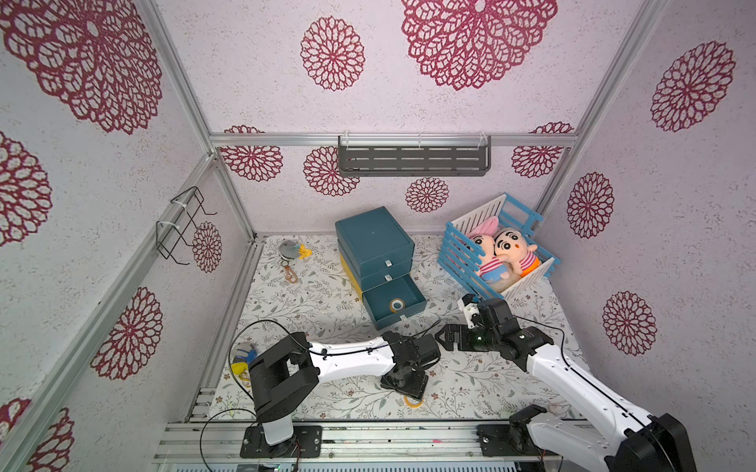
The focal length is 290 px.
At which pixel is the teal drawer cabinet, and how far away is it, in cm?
(377, 253), 86.9 cm
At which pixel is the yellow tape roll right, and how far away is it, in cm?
(396, 305), 101.2 cm
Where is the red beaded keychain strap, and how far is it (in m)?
(290, 275), 1.104 m
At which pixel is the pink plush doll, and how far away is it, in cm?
(491, 267), 98.1 cm
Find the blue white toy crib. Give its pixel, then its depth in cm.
(490, 249), 98.8 cm
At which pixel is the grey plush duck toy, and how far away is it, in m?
(288, 248), 1.099 m
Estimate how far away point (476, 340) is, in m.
0.711
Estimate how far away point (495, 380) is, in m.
0.861
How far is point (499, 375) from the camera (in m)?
0.868
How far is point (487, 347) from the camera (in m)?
0.688
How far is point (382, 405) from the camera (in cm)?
81.6
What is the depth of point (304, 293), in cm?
105.3
